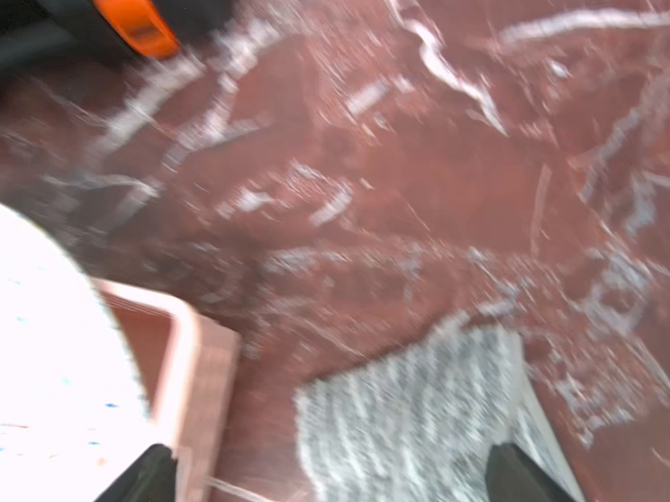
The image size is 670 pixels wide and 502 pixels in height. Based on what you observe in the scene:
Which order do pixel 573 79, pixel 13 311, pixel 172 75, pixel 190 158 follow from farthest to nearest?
pixel 172 75, pixel 190 158, pixel 573 79, pixel 13 311

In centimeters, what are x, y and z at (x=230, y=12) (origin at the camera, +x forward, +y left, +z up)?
(31.8, 8.8, 18.8)

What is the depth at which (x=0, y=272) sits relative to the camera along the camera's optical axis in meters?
0.204

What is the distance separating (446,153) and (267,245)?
0.140 m

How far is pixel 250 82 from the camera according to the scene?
1.027 feet

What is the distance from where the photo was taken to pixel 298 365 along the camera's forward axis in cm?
24.8

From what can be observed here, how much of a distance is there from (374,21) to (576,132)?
17.1cm

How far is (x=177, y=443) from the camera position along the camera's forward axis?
0.571 ft

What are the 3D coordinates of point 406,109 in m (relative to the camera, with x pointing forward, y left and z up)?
(0.282, -0.053, 0.098)

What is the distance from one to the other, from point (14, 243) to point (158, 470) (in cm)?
17.5

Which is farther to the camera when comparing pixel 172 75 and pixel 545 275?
pixel 172 75

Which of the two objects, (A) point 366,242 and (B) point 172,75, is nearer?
(A) point 366,242

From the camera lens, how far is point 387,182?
27.0 centimetres

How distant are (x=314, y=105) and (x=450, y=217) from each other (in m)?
0.133

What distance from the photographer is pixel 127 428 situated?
19.6 cm

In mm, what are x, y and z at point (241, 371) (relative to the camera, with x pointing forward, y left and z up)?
(253, 62, -74)

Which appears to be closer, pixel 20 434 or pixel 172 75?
pixel 20 434

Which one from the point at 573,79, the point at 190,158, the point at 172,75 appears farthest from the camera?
the point at 172,75

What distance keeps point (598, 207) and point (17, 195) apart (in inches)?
17.65

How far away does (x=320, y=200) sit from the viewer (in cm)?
27.6

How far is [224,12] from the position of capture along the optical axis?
0.307m

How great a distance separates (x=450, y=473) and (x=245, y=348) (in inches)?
5.58

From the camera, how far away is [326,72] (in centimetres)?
30.3
